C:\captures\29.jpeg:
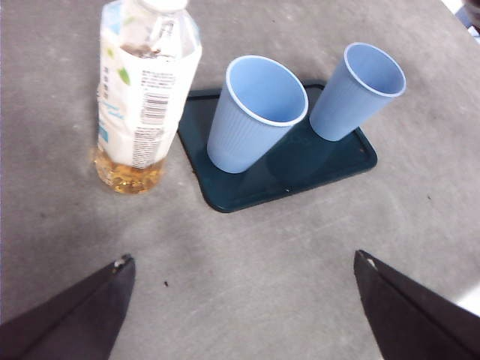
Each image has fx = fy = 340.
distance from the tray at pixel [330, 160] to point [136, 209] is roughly 26 cm
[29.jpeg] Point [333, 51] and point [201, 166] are 36 cm apart.
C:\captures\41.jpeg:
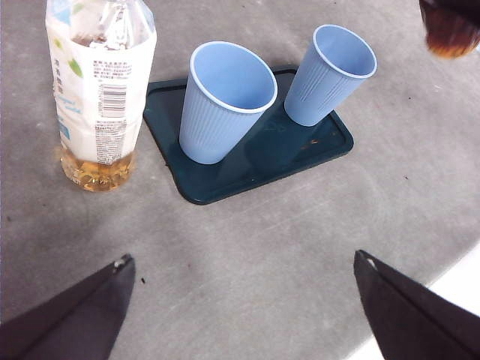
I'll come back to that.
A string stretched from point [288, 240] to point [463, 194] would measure 32 cm.
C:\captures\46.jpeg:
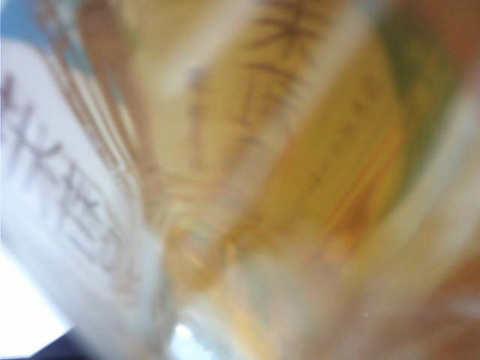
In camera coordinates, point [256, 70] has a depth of 18 cm.
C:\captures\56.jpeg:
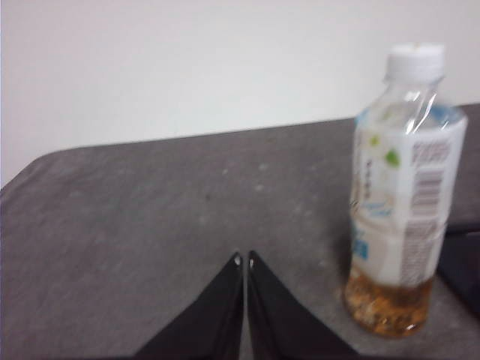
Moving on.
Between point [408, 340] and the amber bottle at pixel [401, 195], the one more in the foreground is the amber bottle at pixel [401, 195].
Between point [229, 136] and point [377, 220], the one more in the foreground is point [377, 220].
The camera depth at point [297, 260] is 35 cm.
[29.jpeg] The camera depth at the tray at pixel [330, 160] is 45 cm.
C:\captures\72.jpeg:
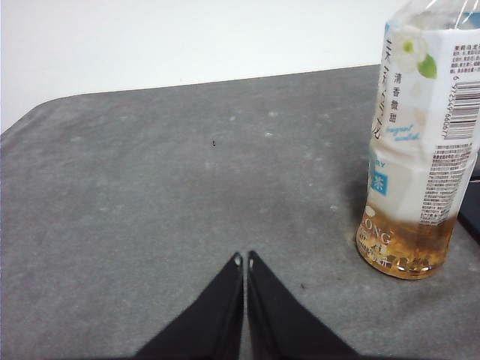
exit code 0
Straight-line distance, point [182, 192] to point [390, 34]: 25 cm.
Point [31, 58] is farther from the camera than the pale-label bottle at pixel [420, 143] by 44 cm.
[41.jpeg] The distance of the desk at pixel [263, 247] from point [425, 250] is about 23 cm.
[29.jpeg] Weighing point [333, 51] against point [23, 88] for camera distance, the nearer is point [23, 88].
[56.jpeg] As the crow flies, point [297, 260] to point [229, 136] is 39 cm.
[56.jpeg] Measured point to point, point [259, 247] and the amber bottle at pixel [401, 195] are 19 cm apart.
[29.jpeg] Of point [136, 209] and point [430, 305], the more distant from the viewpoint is point [136, 209].
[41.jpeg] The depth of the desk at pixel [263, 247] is 36 cm.
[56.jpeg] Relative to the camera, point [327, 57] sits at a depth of 66 cm.
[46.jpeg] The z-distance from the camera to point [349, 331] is 8 cm.
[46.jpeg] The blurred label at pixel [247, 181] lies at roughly 16 cm from the camera.
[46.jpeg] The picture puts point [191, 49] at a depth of 18 cm.
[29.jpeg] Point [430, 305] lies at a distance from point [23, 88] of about 40 cm.
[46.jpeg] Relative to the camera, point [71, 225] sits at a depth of 14 cm.
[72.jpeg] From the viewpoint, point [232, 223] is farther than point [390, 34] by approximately 12 cm.
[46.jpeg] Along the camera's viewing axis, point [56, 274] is 13 cm out.
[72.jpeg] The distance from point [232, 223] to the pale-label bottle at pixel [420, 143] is 18 cm.
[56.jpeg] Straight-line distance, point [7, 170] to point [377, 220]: 76 cm.
